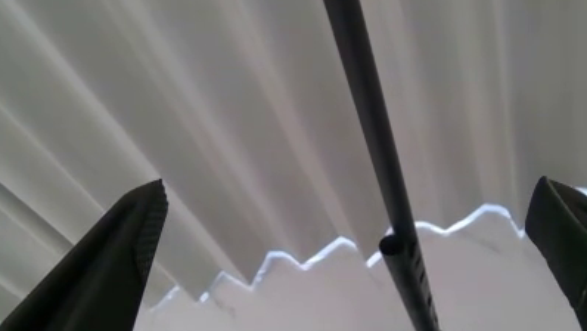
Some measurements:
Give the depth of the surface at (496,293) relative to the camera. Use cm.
111.2
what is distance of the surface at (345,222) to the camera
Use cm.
125.9
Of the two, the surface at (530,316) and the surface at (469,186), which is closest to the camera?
surface at (530,316)
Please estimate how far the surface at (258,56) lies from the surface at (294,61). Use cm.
7.1
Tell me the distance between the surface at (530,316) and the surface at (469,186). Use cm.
34.5
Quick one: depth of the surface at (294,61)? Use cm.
97.8
